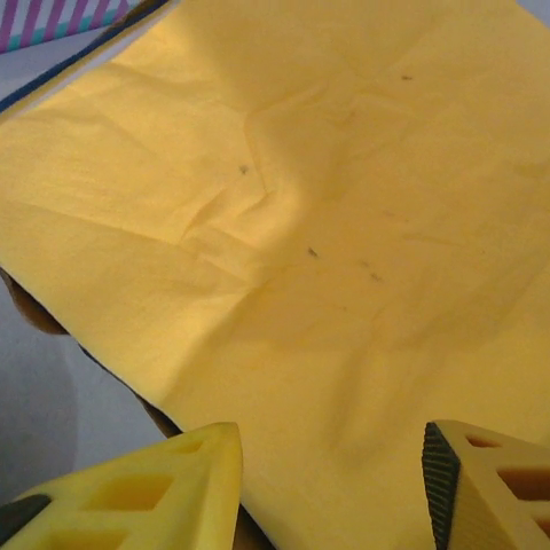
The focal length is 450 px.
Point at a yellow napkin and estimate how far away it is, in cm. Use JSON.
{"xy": [336, 226], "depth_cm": 16.0}
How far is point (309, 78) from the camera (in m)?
0.16
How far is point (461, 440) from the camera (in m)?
0.08
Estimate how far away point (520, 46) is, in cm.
17.0
